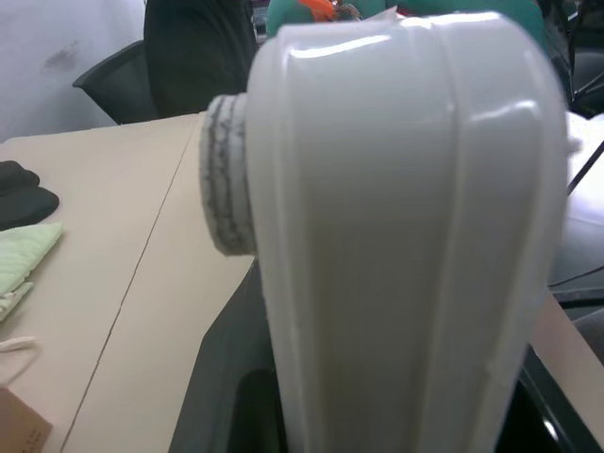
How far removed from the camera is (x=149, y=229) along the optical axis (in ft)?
1.600

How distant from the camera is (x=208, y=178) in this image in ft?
0.198

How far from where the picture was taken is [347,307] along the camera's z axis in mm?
60

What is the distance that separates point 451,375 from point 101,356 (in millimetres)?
371

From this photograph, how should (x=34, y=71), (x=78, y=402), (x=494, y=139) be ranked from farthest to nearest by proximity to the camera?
(x=34, y=71)
(x=78, y=402)
(x=494, y=139)

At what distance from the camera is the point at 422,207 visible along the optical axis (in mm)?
54

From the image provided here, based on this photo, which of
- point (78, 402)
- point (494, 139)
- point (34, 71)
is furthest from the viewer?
point (34, 71)

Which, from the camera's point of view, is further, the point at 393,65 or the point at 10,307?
the point at 10,307

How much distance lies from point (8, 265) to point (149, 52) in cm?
65.6

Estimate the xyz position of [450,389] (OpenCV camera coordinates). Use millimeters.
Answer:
(26, 28, 65)

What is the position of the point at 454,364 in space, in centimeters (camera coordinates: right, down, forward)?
(2.6, 2.3, 6.3)

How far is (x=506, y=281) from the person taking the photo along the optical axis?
0.190 feet

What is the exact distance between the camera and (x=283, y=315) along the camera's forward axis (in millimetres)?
61

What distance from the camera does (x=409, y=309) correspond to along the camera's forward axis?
60 millimetres

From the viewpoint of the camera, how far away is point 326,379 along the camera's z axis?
0.209 ft

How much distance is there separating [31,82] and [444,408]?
1053 mm

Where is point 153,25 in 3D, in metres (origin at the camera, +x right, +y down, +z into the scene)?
(-0.343, -0.469, 0.848)

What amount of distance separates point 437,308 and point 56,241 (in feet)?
1.752

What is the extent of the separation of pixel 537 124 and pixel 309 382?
53 mm

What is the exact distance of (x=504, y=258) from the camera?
0.057 m

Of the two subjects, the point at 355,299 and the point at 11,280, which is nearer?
the point at 355,299

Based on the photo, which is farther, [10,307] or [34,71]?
[34,71]
